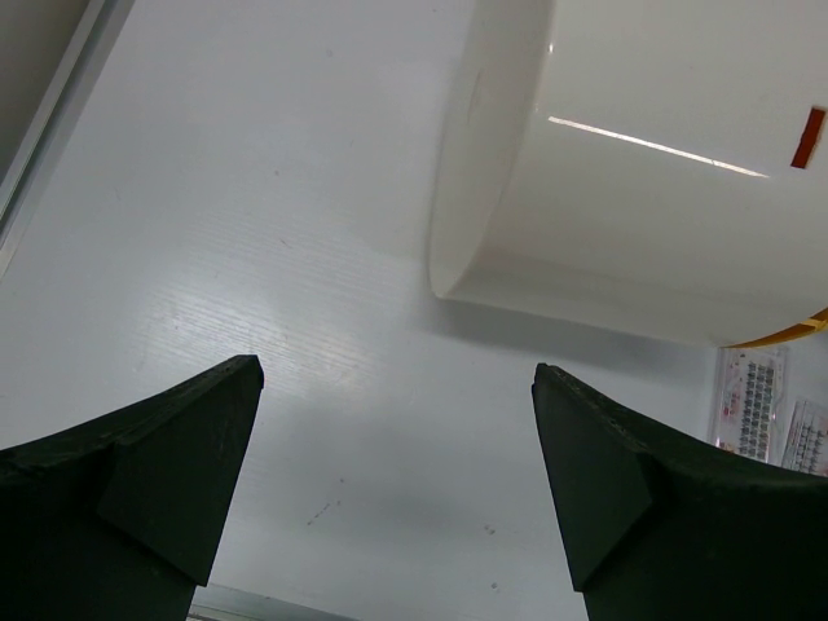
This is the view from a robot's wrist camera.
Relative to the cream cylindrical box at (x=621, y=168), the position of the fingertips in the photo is lower.
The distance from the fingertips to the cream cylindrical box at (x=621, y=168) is 4.6in.
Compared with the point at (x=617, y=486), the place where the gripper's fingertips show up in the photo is higher.
